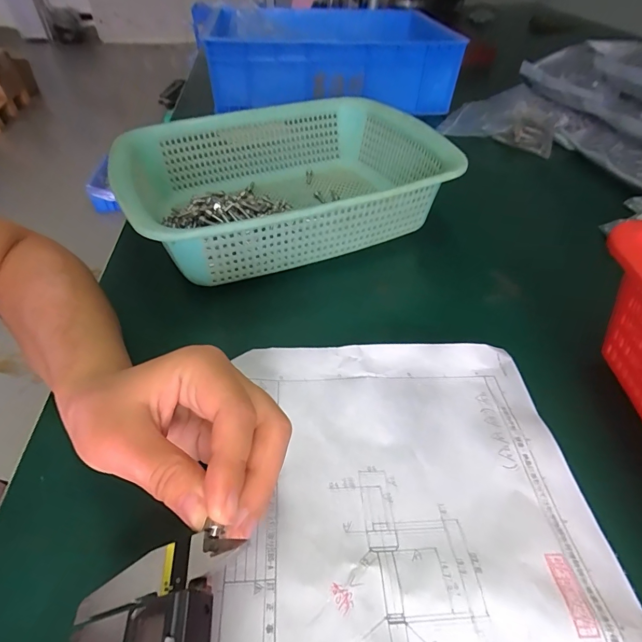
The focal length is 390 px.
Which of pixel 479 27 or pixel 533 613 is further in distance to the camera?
pixel 479 27

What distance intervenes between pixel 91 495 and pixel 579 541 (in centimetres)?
27.1

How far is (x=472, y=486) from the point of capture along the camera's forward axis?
0.23 meters

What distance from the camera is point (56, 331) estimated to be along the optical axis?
230mm

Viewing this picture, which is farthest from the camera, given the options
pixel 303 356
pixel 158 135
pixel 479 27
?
pixel 479 27

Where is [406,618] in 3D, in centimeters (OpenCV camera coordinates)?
(3.9, 13.7, 18.2)

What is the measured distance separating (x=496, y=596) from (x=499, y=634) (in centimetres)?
1.5

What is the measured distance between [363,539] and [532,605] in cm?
8.3

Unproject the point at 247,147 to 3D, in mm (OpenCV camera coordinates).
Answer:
(-83, -196, 442)

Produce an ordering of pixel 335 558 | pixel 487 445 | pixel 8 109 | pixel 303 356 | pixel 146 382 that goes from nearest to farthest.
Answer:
pixel 146 382 → pixel 335 558 → pixel 487 445 → pixel 303 356 → pixel 8 109

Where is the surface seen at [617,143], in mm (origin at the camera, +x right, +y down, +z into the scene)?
(399, -238, 527)

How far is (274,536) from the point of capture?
20.2cm

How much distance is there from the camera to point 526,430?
255 mm

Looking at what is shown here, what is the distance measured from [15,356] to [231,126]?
1.09m

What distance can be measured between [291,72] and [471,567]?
636 mm

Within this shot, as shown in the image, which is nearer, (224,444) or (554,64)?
(224,444)

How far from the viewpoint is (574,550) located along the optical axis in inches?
8.08

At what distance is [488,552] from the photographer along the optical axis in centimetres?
20.3

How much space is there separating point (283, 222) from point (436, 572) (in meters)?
0.24

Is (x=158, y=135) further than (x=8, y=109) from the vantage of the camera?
No

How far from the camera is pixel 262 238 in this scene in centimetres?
31.1

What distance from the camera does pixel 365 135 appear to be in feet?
1.53

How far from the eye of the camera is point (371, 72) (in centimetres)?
59.8
